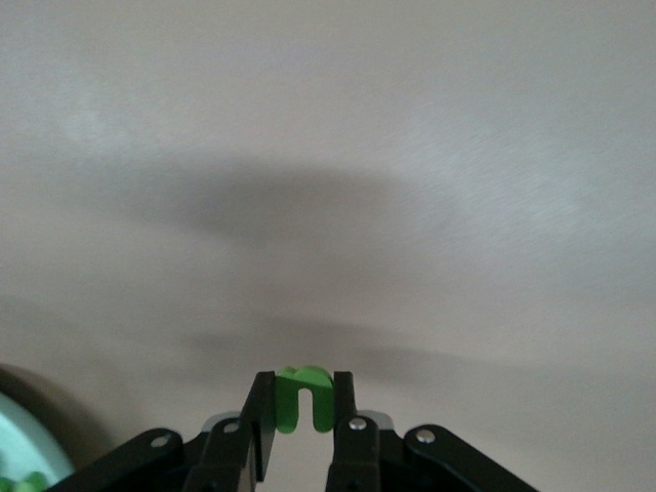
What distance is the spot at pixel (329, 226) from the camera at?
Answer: 20.2cm.
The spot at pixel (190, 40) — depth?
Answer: 19.8cm.
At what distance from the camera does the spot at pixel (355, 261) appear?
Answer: 20.3cm.
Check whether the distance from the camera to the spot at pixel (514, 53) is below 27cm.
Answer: Yes.
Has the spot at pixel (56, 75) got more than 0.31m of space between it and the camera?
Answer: No.
